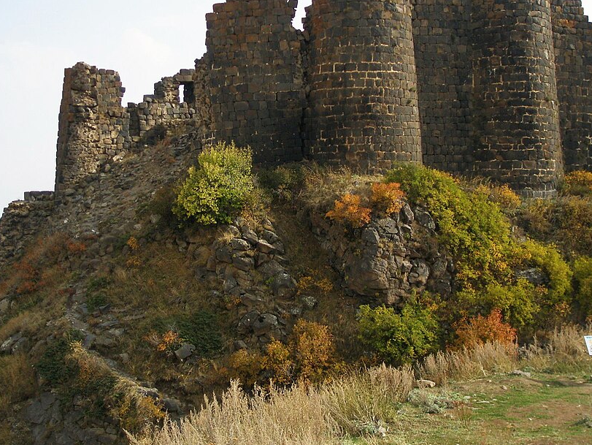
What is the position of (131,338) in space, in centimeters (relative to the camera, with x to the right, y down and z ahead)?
(-301, 212, 1457)

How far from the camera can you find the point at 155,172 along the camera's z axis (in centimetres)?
2029

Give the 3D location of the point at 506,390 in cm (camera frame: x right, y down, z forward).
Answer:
(309, 246, 1183)

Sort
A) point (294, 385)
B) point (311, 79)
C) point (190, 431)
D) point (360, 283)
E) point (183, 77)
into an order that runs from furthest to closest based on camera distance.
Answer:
1. point (183, 77)
2. point (311, 79)
3. point (360, 283)
4. point (294, 385)
5. point (190, 431)

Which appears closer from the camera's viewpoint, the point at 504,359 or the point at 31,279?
the point at 504,359

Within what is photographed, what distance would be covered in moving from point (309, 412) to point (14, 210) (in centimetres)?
1515

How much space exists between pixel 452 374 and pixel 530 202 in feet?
22.4

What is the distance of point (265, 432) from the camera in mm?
9291

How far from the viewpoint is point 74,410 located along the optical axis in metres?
13.6

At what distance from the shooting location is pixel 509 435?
9.66m

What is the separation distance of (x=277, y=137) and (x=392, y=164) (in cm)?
268

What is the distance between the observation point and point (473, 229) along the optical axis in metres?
16.4

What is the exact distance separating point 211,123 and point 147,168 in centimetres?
370

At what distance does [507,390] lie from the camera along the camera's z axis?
38.8 ft

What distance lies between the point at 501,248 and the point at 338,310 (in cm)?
378

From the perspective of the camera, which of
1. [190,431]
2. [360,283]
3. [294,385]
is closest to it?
[190,431]

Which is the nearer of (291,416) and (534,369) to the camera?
(291,416)

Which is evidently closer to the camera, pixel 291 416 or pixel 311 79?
pixel 291 416

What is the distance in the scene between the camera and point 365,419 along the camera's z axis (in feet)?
34.9

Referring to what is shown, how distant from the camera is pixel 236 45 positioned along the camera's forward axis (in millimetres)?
17942

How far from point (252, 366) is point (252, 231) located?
315cm

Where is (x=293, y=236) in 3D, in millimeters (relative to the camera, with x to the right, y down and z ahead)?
(-62, 284, 16424)

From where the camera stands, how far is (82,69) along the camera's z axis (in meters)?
22.5
